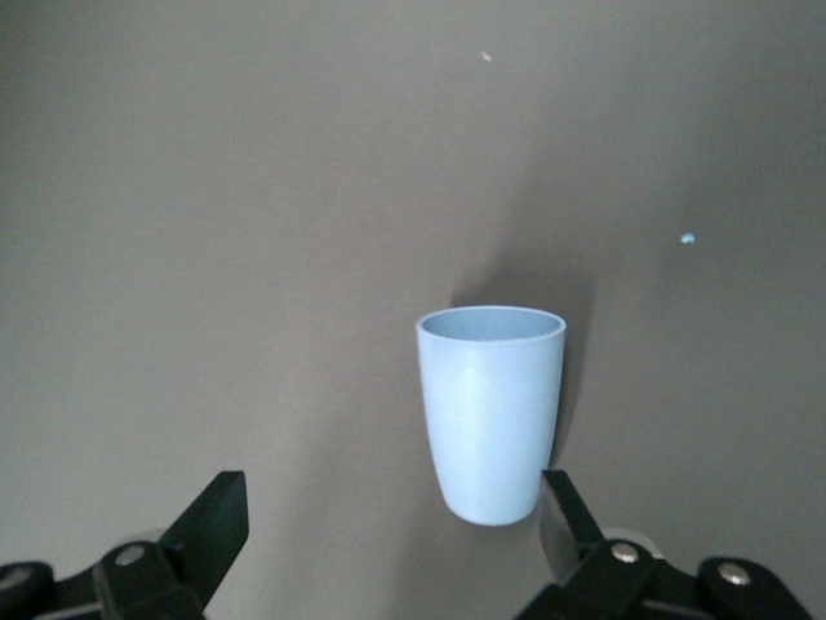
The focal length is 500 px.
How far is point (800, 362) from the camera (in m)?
0.28
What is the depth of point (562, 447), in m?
0.31
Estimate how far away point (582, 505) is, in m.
0.13
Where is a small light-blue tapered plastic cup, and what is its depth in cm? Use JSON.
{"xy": [488, 358], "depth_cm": 24.5}
